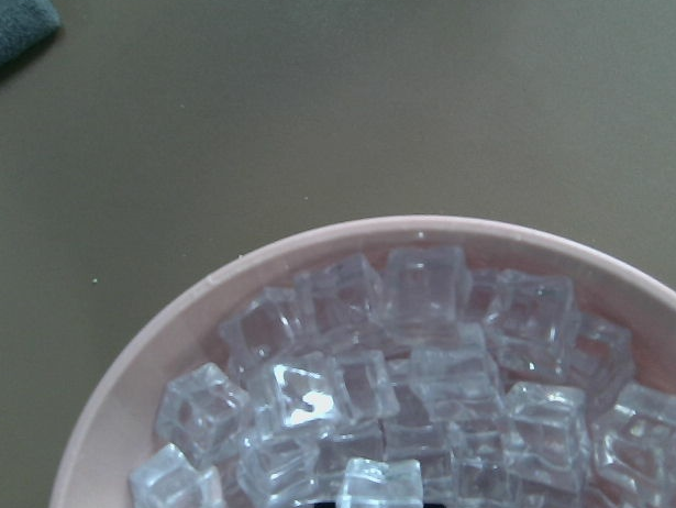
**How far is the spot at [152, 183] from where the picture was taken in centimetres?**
Somewhere near 23.4 cm.

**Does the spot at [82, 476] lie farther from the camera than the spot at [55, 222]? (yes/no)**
no

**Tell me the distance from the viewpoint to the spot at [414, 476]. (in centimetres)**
15.9 cm or so.

